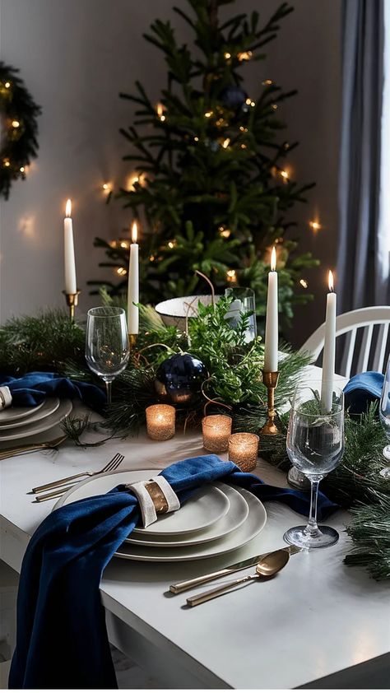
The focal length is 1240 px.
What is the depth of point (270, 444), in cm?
181.5
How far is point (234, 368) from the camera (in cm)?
194.0
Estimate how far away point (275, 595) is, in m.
1.455
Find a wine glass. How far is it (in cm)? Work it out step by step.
Pixel: (315, 453)
Edge pixels: (312, 547), (318, 381)
Size in the image = √((318 - 312)² + (547 - 381)²) = 166 px
Real size ≈ 20.6 cm
Distance from the camera = focal length × real size / size in the image = 1240 × 20.6 / 166 = 153.9 cm
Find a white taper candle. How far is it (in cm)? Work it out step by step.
Pixel: (329, 350)
Edge pixels: (324, 412), (331, 272)
Size in the image = √((331 - 324)² + (412 - 272)²) = 140 px
Real size ≈ 19.1 cm
Distance from the camera = focal length × real size / size in the image = 1240 × 19.1 / 140 = 169.2 cm
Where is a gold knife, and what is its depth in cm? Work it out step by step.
Pixel: (225, 570)
Edge pixels: (169, 590), (299, 547)
Size in the image = √((299 - 169)² + (590 - 547)²) = 137 px
Real size ≈ 16.3 cm
Distance from the camera = focal length × real size / size in the image = 1240 × 16.3 / 137 = 147.5 cm
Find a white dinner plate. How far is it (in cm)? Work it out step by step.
Pixel: (164, 523)
Edge pixels: (69, 489), (224, 515)
Size in the image = √((224 - 69)² + (515 - 489)²) = 157 px
Real size ≈ 20.5 cm
Distance from the camera = focal length × real size / size in the image = 1240 × 20.5 / 157 = 161.9 cm
